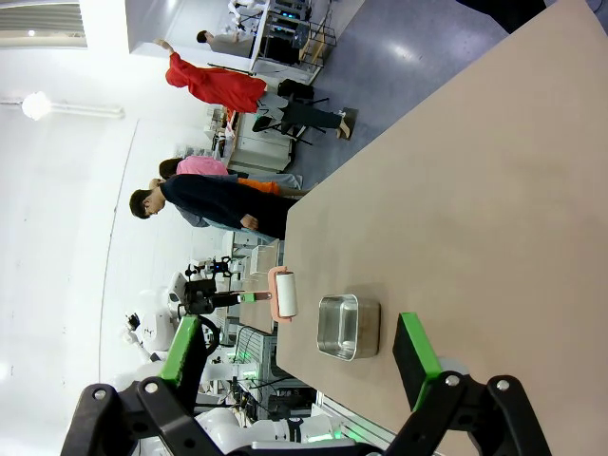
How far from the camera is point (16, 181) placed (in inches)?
138.19

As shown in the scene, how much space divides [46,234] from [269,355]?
366.4 centimetres

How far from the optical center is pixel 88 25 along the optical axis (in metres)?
2.702

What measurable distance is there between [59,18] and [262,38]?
254.6 centimetres

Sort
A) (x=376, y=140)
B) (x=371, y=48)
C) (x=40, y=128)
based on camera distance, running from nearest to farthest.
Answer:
(x=376, y=140) < (x=371, y=48) < (x=40, y=128)

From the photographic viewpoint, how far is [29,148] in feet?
11.875

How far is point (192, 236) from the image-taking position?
449.0 cm

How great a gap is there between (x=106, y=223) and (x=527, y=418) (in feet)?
15.756

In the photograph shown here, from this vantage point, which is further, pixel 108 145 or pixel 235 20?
pixel 108 145

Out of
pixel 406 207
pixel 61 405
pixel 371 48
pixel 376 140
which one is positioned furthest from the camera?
pixel 61 405

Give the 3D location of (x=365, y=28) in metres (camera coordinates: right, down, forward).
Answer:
(0.565, -1.949, 2.823)

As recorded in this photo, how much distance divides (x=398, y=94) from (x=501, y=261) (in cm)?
208.3

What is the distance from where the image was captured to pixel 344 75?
3166 millimetres

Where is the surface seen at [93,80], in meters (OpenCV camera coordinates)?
(-2.762, -2.015, 3.590)

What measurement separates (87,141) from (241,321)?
343.0 cm

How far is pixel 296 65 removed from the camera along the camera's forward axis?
12.984 feet

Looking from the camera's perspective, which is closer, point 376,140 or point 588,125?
point 588,125

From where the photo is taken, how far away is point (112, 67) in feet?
11.397

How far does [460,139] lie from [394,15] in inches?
98.25

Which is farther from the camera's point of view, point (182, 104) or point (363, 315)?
point (182, 104)

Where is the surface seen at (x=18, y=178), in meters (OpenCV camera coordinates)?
(-3.944, -0.779, 3.522)

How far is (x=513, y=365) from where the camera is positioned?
340 millimetres

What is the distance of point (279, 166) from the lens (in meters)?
4.330
